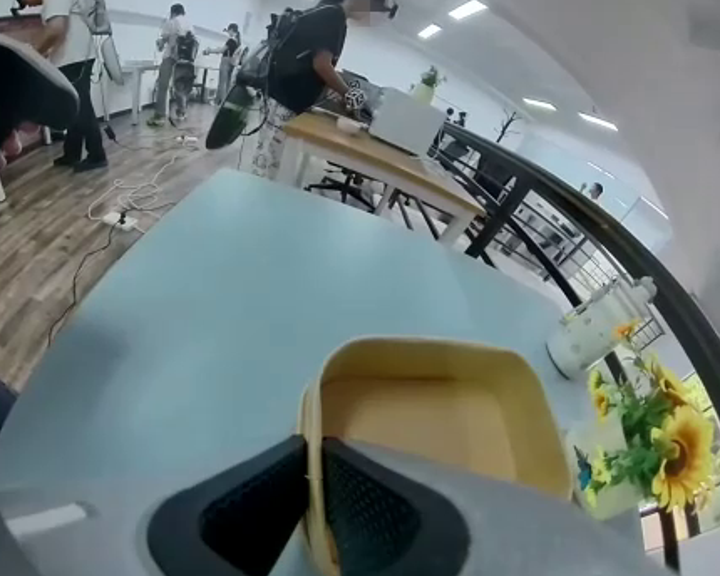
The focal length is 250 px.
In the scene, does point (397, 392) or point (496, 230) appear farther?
point (496, 230)

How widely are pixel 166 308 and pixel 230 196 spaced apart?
20.4 cm

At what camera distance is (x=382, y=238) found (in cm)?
38.5

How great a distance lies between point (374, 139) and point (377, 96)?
41.1 cm

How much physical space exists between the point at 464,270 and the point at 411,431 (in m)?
0.351

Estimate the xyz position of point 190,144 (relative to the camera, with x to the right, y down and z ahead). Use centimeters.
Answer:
(-170.5, -155.6, 210.6)

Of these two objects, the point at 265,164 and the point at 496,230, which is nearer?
the point at 496,230

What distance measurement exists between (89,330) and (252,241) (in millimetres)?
179

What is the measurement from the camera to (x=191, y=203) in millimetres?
264

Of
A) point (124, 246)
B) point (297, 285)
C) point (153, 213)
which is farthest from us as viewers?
point (153, 213)

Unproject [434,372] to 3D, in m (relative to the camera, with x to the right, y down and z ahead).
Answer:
(0.048, 0.053, 0.154)

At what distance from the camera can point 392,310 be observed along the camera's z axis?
0.276m

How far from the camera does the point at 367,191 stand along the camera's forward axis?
8.043 ft

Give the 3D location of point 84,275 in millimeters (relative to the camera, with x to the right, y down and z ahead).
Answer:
(-1246, -93, 753)

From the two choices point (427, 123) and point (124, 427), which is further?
point (427, 123)

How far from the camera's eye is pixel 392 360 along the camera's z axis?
0.144 metres

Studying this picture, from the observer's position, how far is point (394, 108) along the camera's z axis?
1.056 meters

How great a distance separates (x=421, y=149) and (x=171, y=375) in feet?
4.458

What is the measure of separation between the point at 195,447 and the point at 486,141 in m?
1.571

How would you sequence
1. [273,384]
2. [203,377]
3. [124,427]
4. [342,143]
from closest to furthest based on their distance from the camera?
[124,427]
[203,377]
[273,384]
[342,143]

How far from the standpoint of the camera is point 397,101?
3.397 ft

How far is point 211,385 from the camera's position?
0.140 meters

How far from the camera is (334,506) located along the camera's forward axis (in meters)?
0.082
